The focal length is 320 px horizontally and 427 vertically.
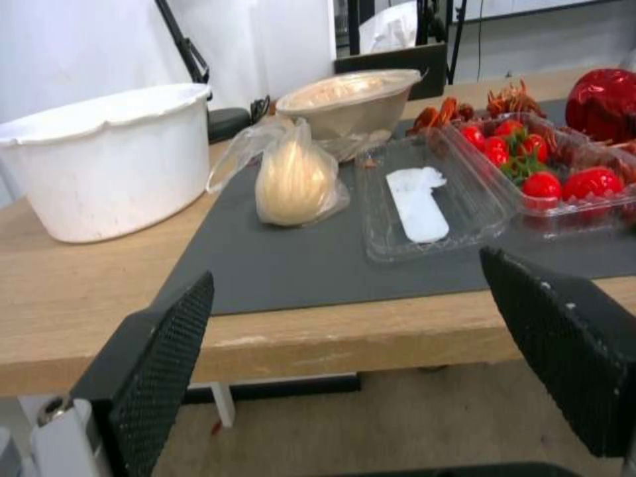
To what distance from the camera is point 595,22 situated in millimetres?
2429

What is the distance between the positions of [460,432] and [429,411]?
3.84 inches

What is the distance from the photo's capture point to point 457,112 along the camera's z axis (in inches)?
17.15

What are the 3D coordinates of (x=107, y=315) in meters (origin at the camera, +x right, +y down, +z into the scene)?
(-0.163, 0.041, 0.249)

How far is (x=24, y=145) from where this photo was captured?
28.8 cm

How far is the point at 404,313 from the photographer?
20.6cm

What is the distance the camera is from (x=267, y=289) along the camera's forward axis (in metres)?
0.24

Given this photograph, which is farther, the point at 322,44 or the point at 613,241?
the point at 322,44

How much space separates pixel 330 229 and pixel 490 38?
282.5 centimetres

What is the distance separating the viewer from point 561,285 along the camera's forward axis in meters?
0.08

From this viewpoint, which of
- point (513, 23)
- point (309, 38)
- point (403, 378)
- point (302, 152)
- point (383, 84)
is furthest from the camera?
point (513, 23)

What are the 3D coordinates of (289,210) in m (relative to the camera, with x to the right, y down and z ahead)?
(-0.025, -0.023, 0.297)

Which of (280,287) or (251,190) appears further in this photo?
(251,190)

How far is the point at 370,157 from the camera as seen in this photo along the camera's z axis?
1.307 ft

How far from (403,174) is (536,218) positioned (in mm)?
138

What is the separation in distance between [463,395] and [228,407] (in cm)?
78.4

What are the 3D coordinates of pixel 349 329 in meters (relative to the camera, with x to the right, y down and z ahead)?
(0.020, 0.040, 0.202)

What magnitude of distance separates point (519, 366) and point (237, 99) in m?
1.12

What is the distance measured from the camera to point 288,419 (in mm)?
1072

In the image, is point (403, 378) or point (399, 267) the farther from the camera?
point (403, 378)

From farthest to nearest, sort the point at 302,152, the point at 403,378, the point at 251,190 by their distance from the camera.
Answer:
the point at 403,378, the point at 251,190, the point at 302,152

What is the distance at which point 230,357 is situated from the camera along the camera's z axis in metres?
0.21

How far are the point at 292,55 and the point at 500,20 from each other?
8.030 ft
